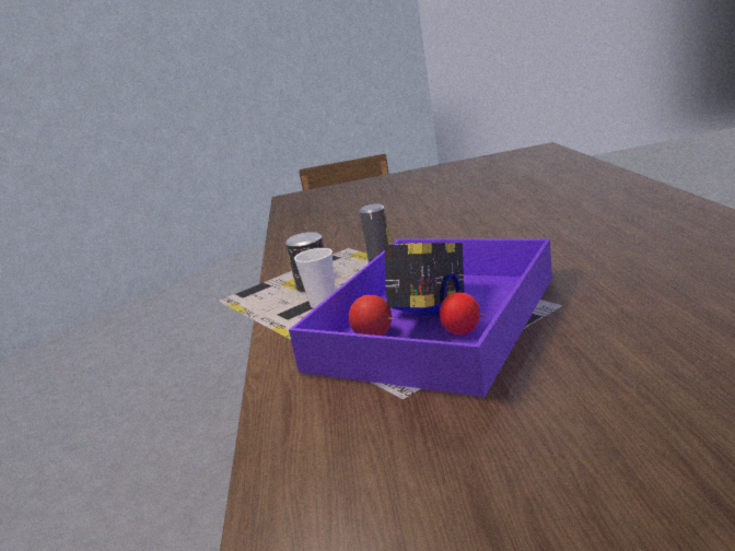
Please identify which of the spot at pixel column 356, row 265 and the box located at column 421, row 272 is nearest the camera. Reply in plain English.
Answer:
The box located at column 421, row 272 is nearer the lens.
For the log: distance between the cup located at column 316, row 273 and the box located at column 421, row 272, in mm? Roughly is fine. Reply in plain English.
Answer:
About 265 millimetres, straight-line.
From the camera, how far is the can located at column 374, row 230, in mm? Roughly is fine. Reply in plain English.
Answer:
Somewhere near 1302 millimetres.
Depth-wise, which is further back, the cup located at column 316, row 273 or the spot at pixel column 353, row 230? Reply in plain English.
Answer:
I think the spot at pixel column 353, row 230.
